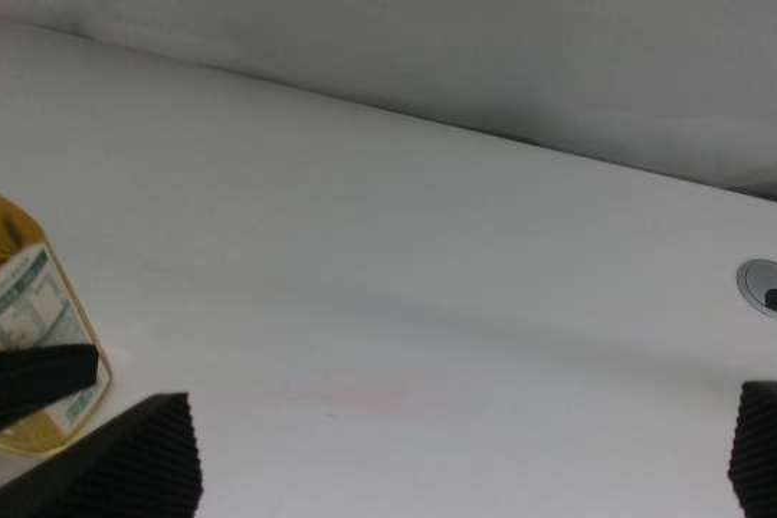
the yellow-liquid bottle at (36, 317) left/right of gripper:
left
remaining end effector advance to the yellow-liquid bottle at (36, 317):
15.0 cm
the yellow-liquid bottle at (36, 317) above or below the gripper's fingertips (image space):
above
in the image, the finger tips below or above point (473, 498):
above
